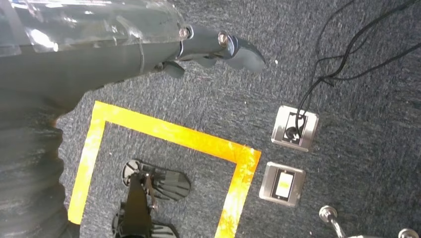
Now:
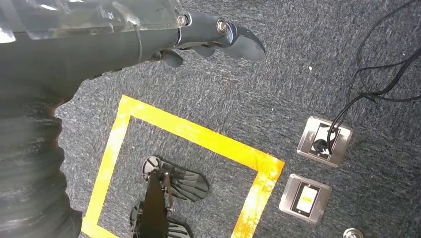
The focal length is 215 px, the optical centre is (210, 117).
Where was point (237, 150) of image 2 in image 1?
[215, 145]
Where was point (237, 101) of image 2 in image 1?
[211, 98]
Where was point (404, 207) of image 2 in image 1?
[368, 180]
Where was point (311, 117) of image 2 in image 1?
[281, 107]
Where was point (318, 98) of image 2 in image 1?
[286, 89]
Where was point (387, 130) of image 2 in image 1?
[348, 113]
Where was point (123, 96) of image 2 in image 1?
[96, 102]
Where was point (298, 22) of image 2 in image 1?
[261, 20]
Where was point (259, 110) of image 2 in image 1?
[233, 104]
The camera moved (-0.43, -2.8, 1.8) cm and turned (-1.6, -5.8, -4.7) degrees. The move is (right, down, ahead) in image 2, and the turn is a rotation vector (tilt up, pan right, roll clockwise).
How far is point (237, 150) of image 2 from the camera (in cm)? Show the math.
Same point in image 1: (215, 145)
Lens distortion: small
Without the rotation = (215, 145) rotated by (1.6, 5.8, 4.7) degrees = (235, 140)
Disparity in y = 140 − 150 = -10 px
Pixels from centre = 140 − 117 = 23 px
Depth = (focal length × move down − pixels from centre × move ahead) ÷ disparity = (215 × (-2.8) − 23 × 1.8) ÷ (-10) = (-602 − 41.4) ÷ (-10) = -643.4 ÷ (-10) = 64.3 cm
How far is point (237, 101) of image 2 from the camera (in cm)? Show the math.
Same point in image 1: (211, 98)
Lens distortion: small
Without the rotation = (211, 98) rotated by (1.6, 5.8, 4.7) degrees = (235, 93)
Disparity in y = 93 − 101 = -8 px, too small to triangulate
Depth by eye ≈ 65.2 cm
